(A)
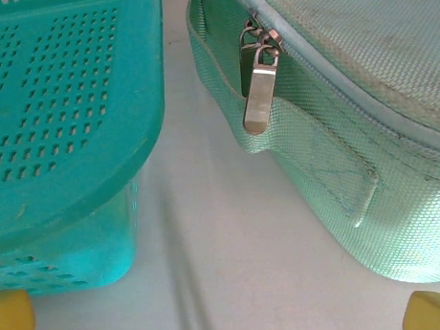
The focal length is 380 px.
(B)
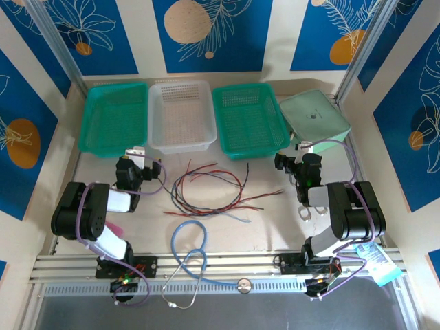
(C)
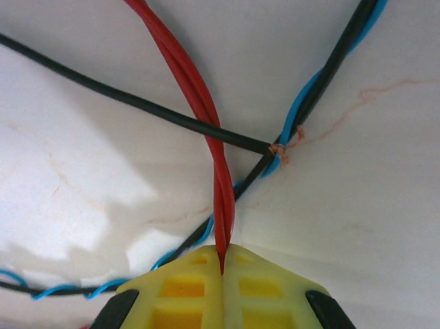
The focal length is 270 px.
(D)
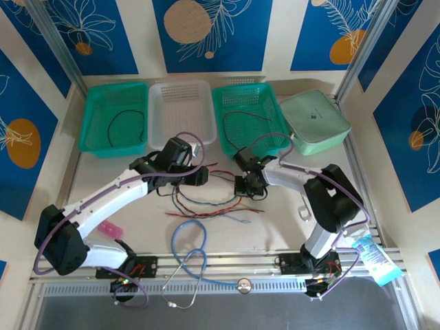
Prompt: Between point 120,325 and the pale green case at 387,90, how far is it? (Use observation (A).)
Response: 137 mm

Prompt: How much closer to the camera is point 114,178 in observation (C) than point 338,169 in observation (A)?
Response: 43 mm

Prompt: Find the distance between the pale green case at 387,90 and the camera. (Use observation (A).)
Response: 105 mm

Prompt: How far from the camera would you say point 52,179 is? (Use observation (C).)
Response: 104 mm

